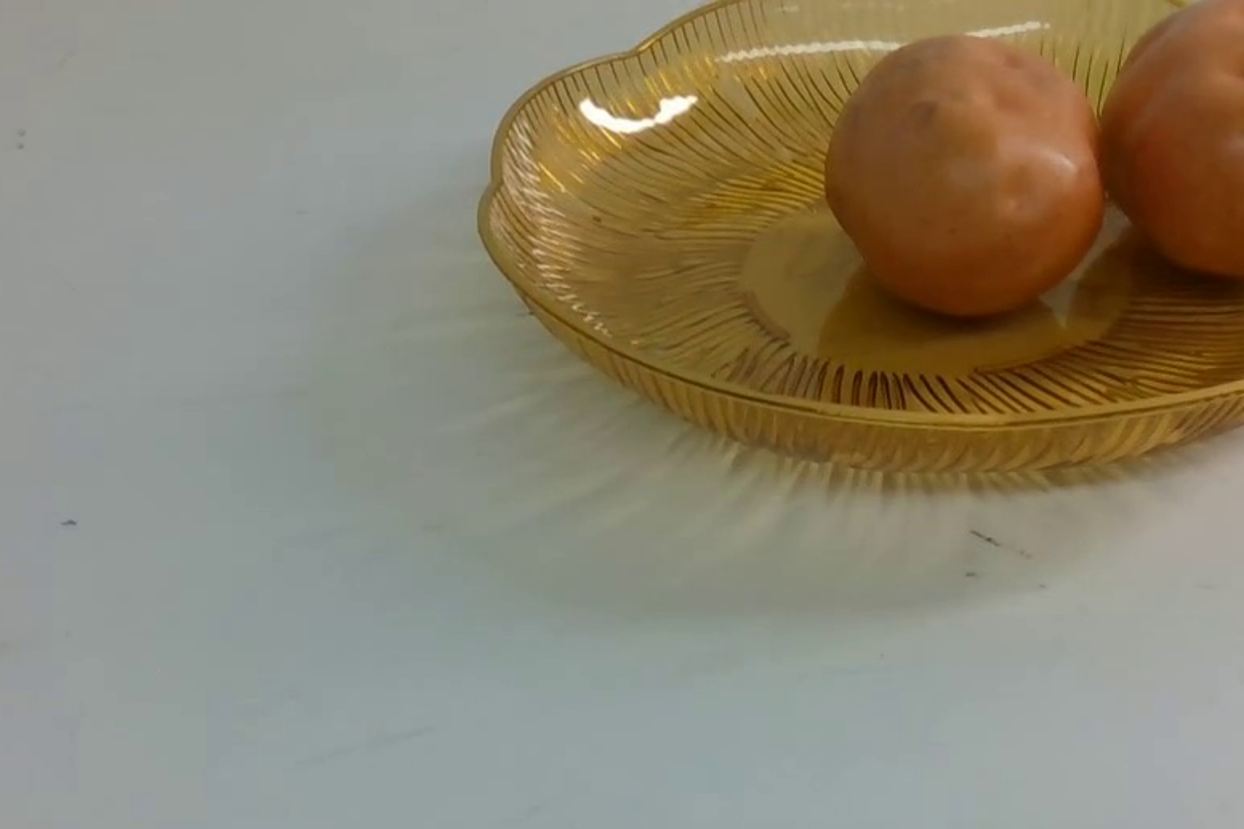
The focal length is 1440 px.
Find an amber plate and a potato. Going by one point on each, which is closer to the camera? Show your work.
Amber plate: pixel (666, 245), depth ≈ 43.1 cm
Potato: pixel (966, 194), depth ≈ 34.8 cm
Compare the depths: 34.8 < 43.1
Closer to the camera: potato
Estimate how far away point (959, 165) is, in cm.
34.8
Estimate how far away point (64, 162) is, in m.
0.532
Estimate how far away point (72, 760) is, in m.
0.308
